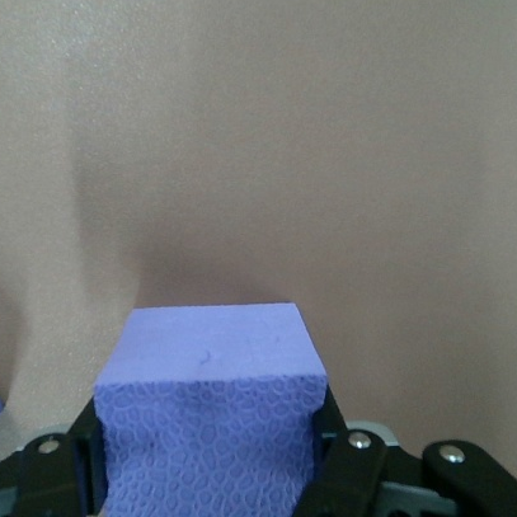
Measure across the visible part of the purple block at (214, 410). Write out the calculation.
Real size ≈ 5.3 cm
Endpoints: (97, 410), (314, 410)
Size in the image = 314 - 97 = 217 px
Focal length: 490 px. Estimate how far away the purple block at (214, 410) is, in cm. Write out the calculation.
Distance from the camera = focal length × real size / size in the image = 490 × 5.3 / 217 = 12.0 cm
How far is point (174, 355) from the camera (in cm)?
13.4
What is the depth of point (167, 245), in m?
0.18
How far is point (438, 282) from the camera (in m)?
0.19
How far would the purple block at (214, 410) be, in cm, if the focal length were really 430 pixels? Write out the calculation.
Distance from the camera = focal length × real size / size in the image = 430 × 5.3 / 217 = 10.5 cm
